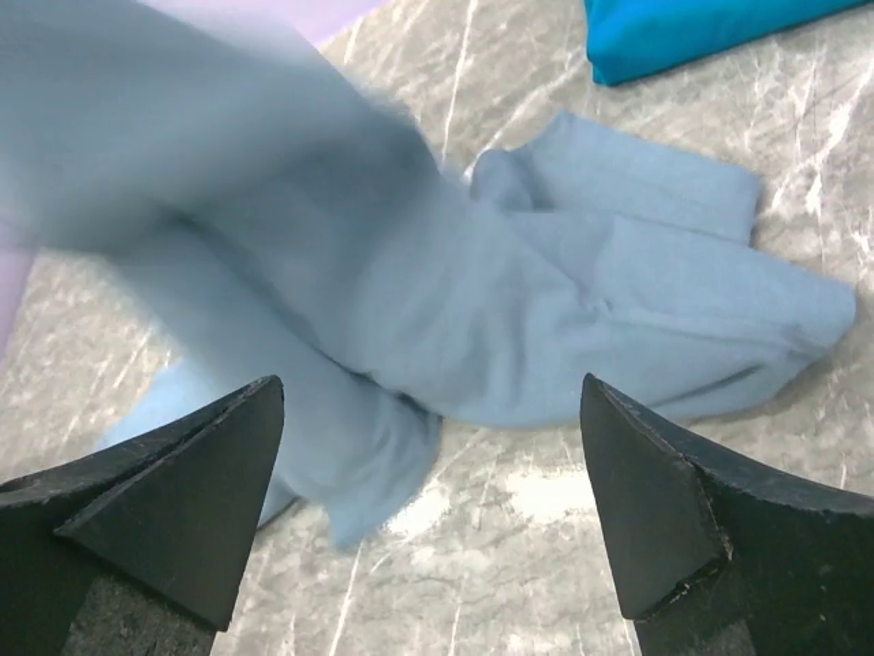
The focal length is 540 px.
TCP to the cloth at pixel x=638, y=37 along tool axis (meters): 0.26
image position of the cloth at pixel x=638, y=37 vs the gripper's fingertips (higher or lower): higher
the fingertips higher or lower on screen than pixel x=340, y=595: higher
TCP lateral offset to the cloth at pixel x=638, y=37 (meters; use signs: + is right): +0.12
